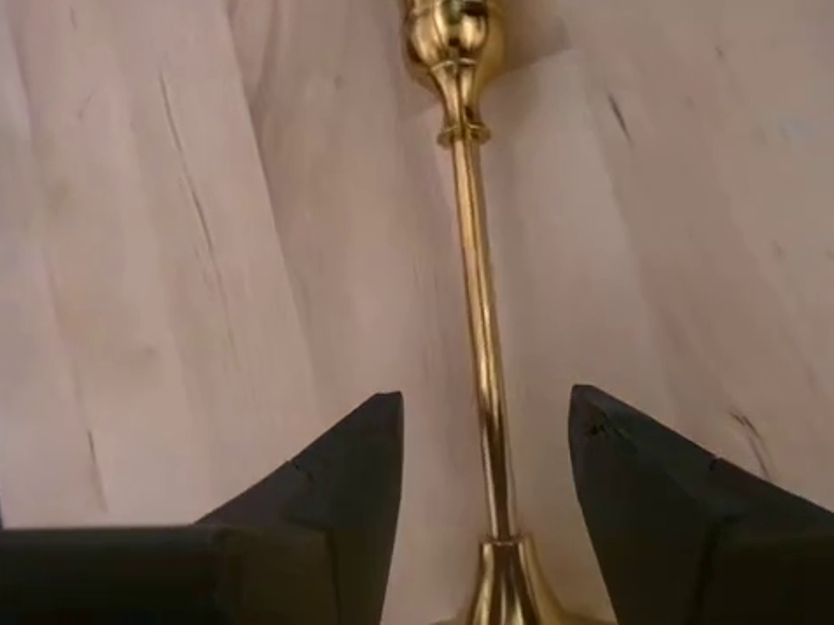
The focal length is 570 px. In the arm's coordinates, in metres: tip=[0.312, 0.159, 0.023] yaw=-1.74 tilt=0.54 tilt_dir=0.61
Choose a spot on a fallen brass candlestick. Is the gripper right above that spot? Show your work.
Fallen brass candlestick: pixel (478, 347)
Where the gripper would land: (536, 388)
Gap right in the image: about -0.009 m
Gap up in the image: about 0.011 m
Image right, in the arm's axes = (cos(yaw), sin(yaw)) = (cos(-1.74), sin(-1.74)) = (-0.168, -0.986)
Image up, in the arm's axes = (-sin(yaw), cos(yaw)) = (0.986, -0.168)
Move = gap right * image right + gap up * image up = -0.009 * (-0.168, -0.986) + 0.011 * (0.986, -0.168) = (0.012, 0.007) m
Goal = tip + move = (0.312, 0.159) + (0.012, 0.007) = (0.324, 0.166) m
Distance to move = sqrt(0.012^2 + 0.007^2) = 0.014 m
Lined up (within 0.02 m)? 0.014 < 0.02, so yes
